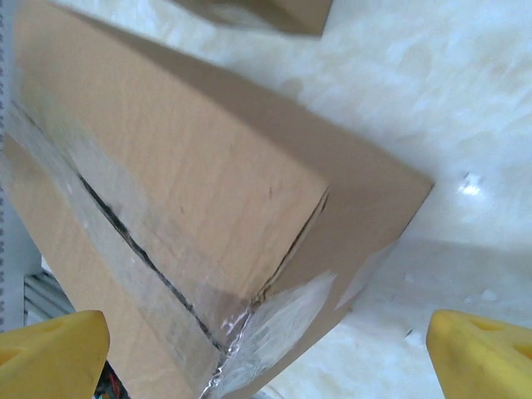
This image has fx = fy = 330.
Q1. In the end effector's frame, what is the left/right and up/down move toward the box at (194, 208)?
A1. left: 1.0 inches; up: 0.8 inches

Q2. How far forward must the end effector still travel before its fingertips draw level with the box at (194, 208)?
A2. 1.3 inches

